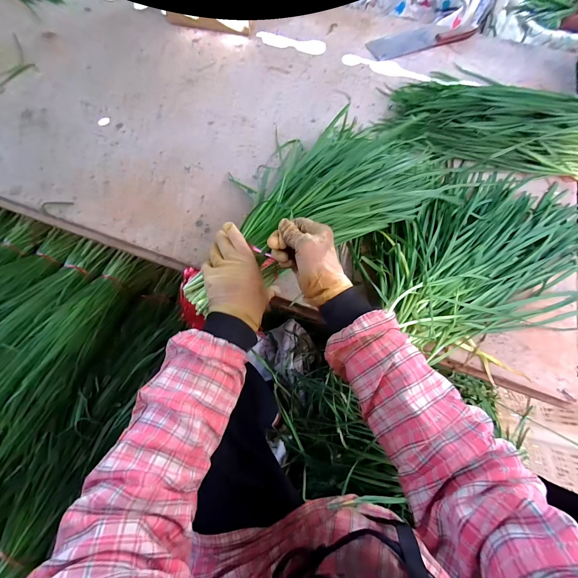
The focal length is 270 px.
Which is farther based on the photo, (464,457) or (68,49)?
(68,49)

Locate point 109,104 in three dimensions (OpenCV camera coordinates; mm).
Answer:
(-406, -417, 602)

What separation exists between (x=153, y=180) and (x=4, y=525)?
666 mm

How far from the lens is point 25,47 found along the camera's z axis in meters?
0.660

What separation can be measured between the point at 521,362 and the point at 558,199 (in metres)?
0.350

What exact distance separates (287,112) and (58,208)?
0.513 metres

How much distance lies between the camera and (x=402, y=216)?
45.3 centimetres

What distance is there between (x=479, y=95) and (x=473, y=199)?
0.684ft

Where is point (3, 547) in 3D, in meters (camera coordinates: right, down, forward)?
(-0.478, 0.433, 0.447)

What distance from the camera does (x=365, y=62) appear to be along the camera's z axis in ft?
2.210

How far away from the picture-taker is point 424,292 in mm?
397

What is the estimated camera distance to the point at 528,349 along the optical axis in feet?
1.426

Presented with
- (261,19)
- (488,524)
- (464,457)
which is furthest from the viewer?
(261,19)

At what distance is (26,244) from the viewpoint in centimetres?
66.1

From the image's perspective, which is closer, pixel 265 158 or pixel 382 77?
pixel 265 158

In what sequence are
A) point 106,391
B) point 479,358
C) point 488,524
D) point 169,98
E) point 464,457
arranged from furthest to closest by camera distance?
point 169,98, point 106,391, point 479,358, point 464,457, point 488,524

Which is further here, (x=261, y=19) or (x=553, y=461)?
(x=261, y=19)

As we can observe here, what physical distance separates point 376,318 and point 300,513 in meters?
0.316

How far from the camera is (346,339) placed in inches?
11.22

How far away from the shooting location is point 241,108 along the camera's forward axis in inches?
24.25

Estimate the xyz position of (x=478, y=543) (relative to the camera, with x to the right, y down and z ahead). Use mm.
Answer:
(142, 191, 200)

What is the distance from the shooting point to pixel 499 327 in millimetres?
446

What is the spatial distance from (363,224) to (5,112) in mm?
811
